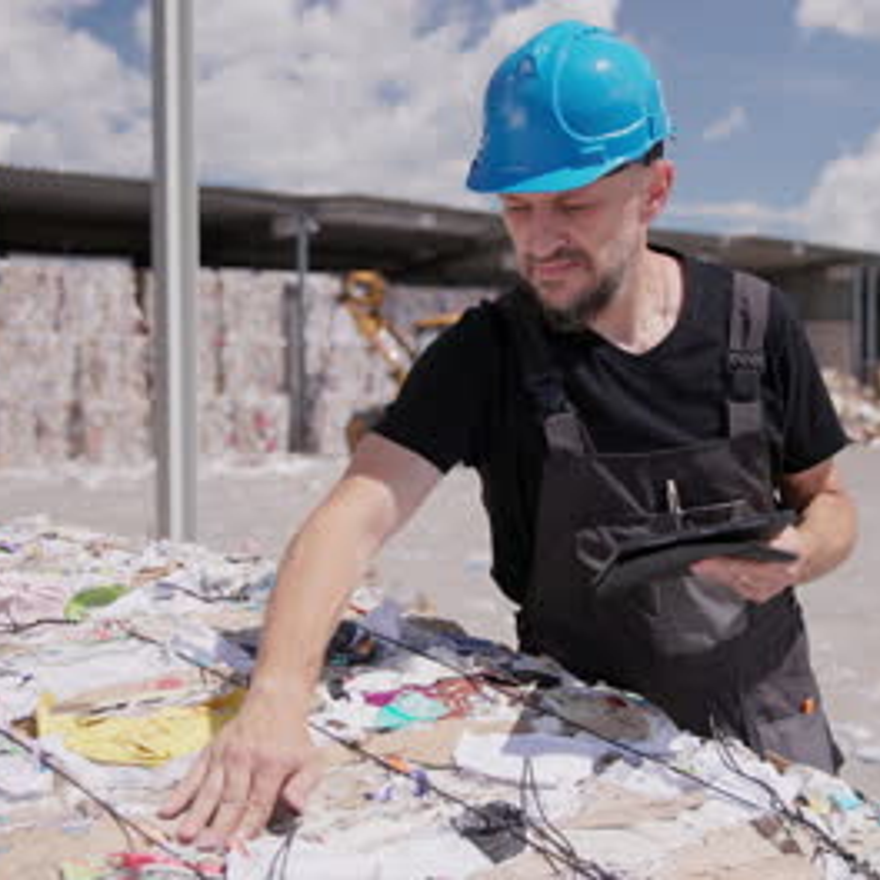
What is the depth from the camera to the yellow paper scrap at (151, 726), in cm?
169.3
